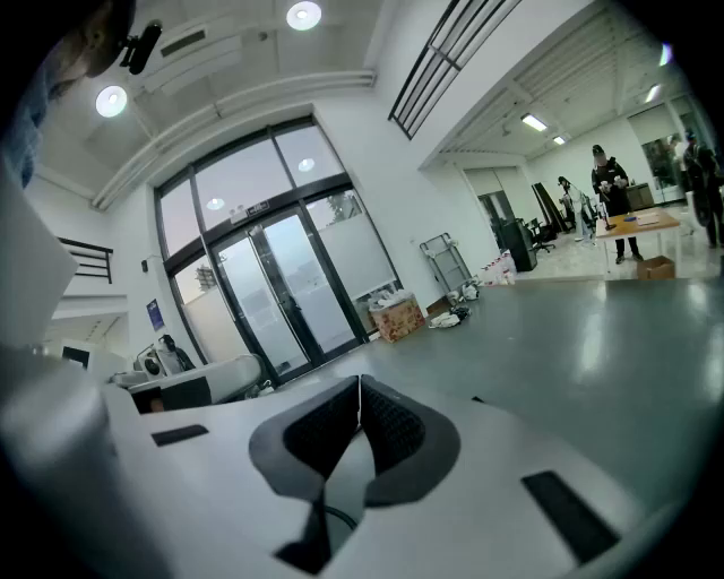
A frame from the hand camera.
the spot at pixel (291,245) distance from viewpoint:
2.38 m
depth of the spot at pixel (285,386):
2.23 m
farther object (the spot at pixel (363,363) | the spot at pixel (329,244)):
The spot at pixel (329,244)
